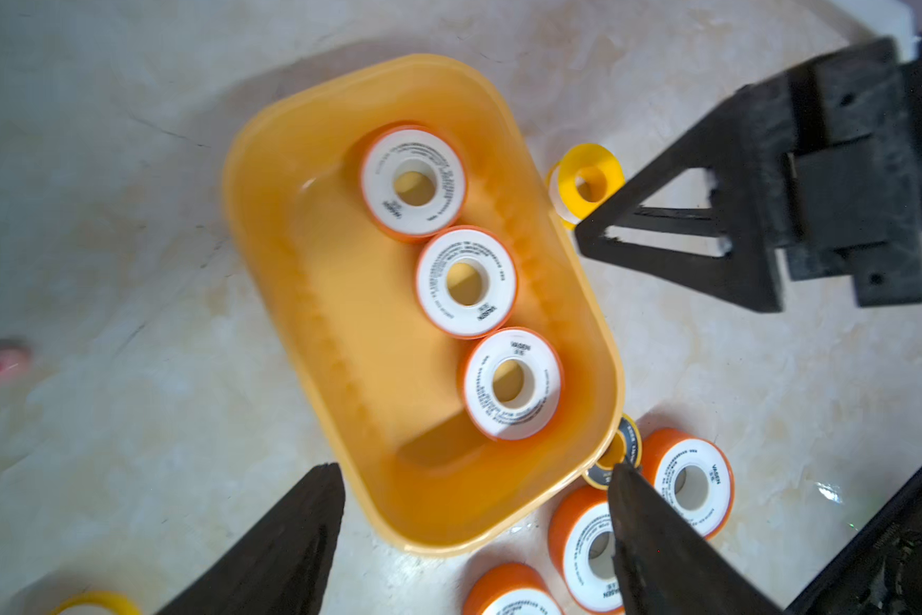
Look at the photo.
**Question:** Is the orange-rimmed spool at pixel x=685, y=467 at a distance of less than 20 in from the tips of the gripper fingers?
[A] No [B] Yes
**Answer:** B

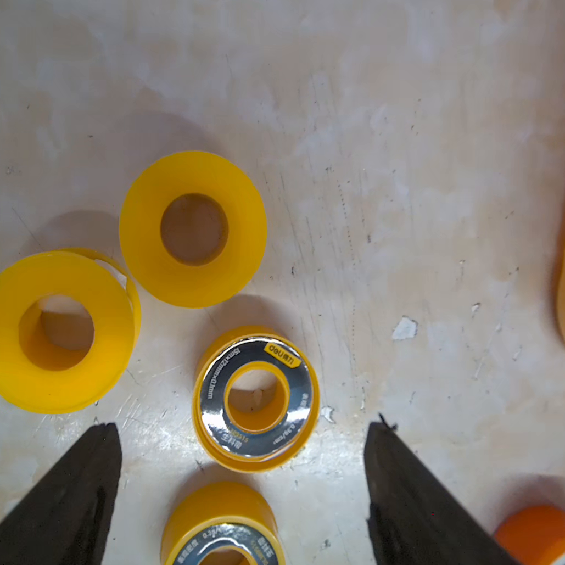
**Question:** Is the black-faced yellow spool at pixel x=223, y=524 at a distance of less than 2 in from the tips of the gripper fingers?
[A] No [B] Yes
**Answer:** A

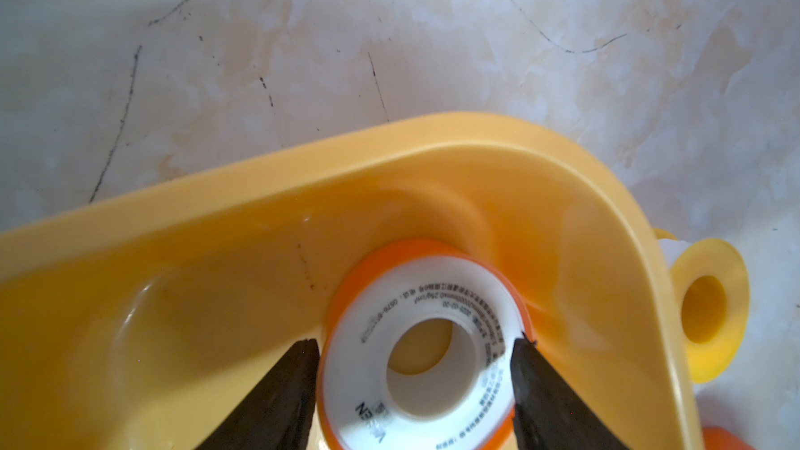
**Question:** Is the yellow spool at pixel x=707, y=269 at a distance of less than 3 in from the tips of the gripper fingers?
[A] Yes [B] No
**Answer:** B

